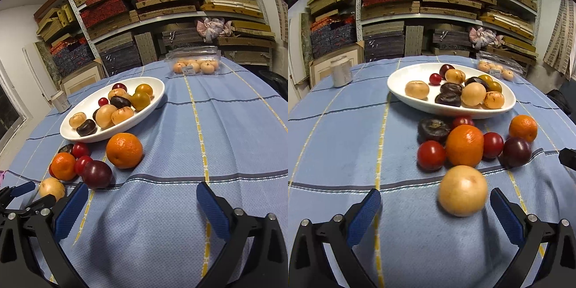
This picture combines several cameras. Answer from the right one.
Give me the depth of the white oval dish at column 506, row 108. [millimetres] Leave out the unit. 178
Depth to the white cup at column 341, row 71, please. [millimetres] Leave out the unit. 287
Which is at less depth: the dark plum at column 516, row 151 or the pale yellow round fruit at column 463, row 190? pale yellow round fruit
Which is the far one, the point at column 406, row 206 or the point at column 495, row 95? point at column 495, row 95
